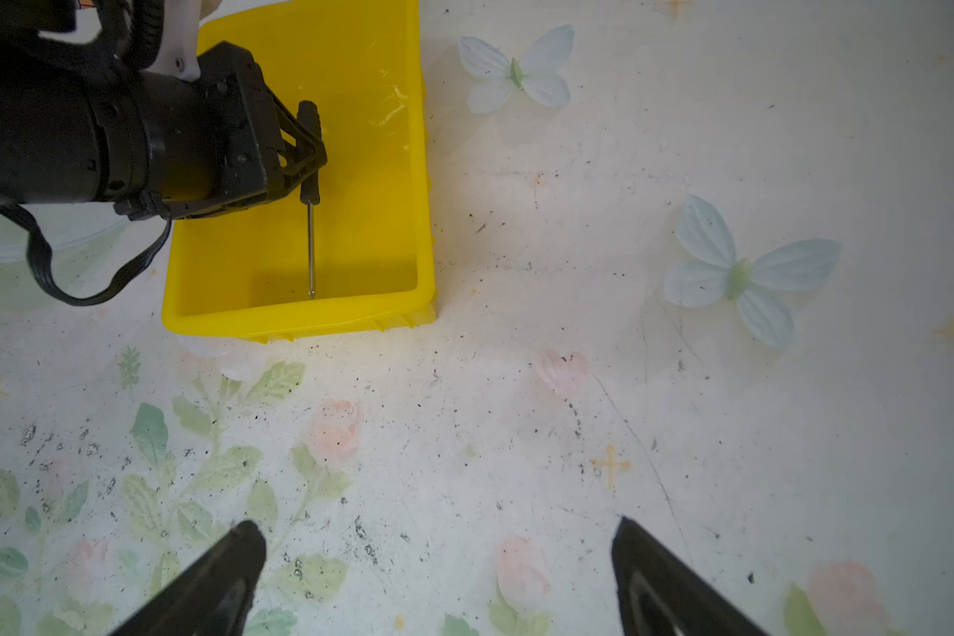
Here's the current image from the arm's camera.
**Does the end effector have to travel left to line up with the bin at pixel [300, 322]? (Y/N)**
Y

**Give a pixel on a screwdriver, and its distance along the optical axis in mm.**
[310, 243], 286 millimetres

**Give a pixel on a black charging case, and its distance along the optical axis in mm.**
I can't answer that: there isn't a black charging case in the photo.

